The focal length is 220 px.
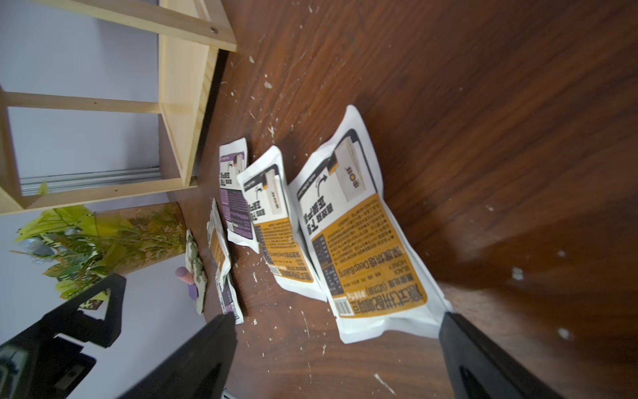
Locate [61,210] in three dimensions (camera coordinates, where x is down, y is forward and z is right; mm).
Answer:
(19, 499, -595)

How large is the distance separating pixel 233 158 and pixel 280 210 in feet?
0.384

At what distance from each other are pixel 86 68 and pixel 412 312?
73.9 centimetres

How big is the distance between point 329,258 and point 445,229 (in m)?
0.074

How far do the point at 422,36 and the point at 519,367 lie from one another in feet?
0.407

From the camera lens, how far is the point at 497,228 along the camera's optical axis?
3.87 inches

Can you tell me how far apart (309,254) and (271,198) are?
57mm

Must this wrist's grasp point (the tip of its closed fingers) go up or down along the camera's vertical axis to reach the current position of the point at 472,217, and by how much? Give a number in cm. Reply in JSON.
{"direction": "up", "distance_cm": 4.3}

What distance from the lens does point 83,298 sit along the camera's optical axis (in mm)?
240

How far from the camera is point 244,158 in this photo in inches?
9.73

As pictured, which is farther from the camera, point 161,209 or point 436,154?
point 161,209

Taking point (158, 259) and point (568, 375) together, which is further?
point (158, 259)

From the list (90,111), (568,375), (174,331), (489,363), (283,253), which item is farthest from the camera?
(174,331)

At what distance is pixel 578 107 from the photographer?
0.075 metres

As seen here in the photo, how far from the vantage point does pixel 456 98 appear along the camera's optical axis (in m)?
0.100

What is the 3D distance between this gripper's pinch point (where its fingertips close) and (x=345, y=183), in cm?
7.5

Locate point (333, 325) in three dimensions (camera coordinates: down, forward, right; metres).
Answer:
(0.103, 0.199, 0.006)

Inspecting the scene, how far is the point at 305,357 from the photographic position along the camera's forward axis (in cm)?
24.6

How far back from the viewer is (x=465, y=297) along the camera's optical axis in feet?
0.372

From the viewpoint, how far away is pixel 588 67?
0.072 m

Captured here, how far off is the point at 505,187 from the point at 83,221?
0.767m

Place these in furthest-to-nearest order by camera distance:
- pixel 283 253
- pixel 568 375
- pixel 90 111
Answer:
1. pixel 90 111
2. pixel 283 253
3. pixel 568 375

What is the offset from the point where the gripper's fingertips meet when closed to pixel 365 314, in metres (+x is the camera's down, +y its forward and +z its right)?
(0.012, 0.038, 0.022)

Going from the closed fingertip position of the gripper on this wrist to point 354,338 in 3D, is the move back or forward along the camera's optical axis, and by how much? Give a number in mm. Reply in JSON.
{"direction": "forward", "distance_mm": 61}

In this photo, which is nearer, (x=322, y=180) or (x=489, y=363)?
(x=489, y=363)

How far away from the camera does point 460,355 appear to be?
3.24 inches

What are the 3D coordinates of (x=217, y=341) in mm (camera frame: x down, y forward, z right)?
(52, 88, -43)
